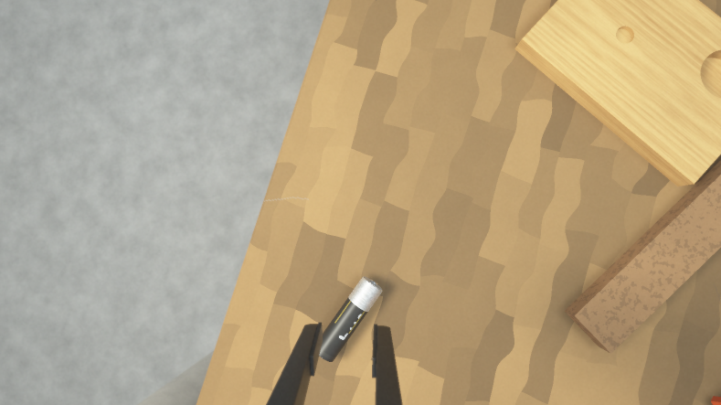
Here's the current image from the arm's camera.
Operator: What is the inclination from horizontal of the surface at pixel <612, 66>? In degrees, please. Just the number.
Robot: 0
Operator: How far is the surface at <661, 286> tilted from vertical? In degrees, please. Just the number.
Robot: 90
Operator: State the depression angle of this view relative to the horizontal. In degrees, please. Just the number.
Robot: 84
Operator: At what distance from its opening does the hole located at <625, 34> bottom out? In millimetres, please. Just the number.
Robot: 3
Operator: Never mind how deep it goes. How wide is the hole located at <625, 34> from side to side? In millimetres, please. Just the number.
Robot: 10
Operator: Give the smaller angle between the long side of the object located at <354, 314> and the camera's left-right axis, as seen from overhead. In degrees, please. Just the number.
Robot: 54
